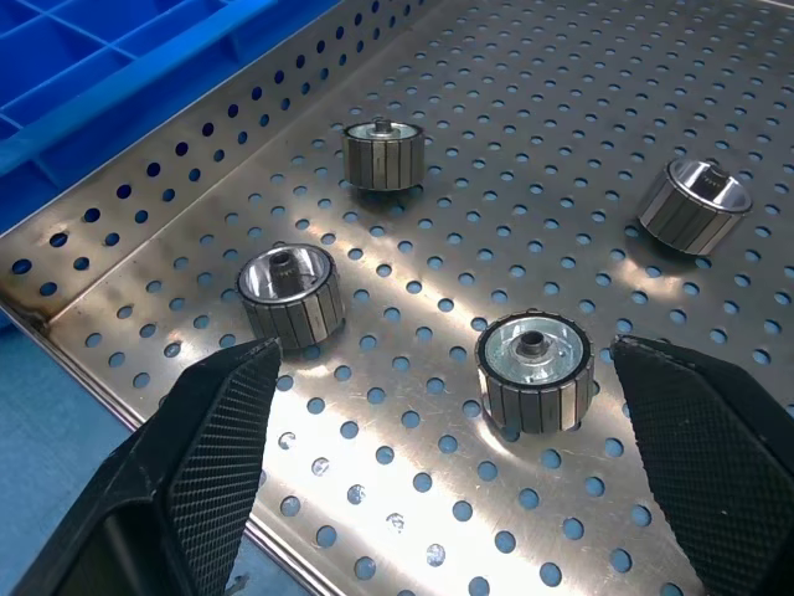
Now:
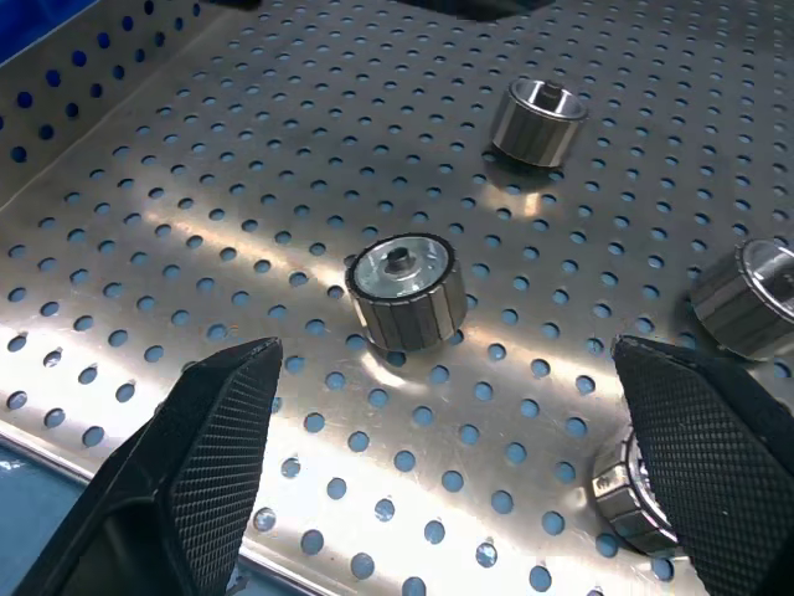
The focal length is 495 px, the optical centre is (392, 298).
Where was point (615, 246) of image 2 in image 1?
[761, 353]
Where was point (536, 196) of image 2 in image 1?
[678, 283]
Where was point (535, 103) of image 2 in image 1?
[694, 189]
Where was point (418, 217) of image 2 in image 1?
[551, 288]
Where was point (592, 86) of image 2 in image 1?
[757, 164]
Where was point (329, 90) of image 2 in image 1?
[475, 139]
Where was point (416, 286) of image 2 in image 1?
[545, 373]
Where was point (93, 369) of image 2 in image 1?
hidden
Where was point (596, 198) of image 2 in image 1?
[745, 294]
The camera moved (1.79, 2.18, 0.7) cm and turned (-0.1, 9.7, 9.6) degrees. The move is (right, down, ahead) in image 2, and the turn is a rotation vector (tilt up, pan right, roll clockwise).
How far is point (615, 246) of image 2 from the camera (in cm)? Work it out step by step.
In image 1: (761, 353)
Lens distortion: small
Corrected for the turn = (761, 353) rotated by (0.1, -9.7, -9.6) degrees = (648, 297)
Parallax in y = 297 - 246 = 51 px
Pixels from centre = 297 - 298 = -1 px
Depth = (focal length × move down - pixels from centre × move ahead) / parallax = (495 × 2.18 - (-1) × 0.7) / 51 = (1079.1 - (-0.7)) / 51 = 1079.8 / 51 = 21.2 cm
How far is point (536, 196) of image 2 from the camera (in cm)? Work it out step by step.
In image 1: (678, 283)
Lens distortion: small
Corrected for the turn = (678, 283) rotated by (0.1, -9.7, -9.6) degrees = (570, 246)
Parallax in y = 246 - 196 = 50 px
Pixels from centre = 246 - 298 = -52 px
Depth = (focal length × move down - pixels from centre × move ahead) / parallax = (495 × 2.18 - (-52) × 0.7) / 50 = (1079.1 - (-36.4)) / 50 = 1115.5 / 50 = 22.3 cm
